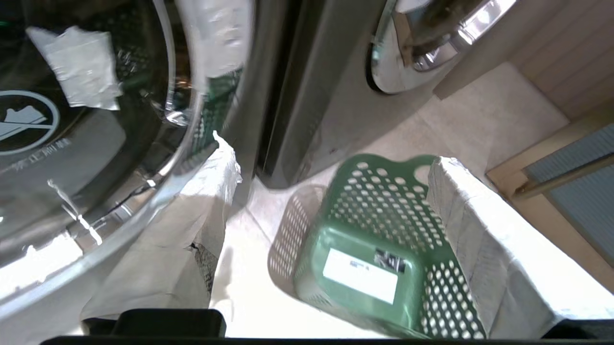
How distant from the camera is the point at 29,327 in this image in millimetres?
361

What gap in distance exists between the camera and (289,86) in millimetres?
399

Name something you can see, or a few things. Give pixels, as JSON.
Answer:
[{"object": "green laundry basket", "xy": [374, 249]}]
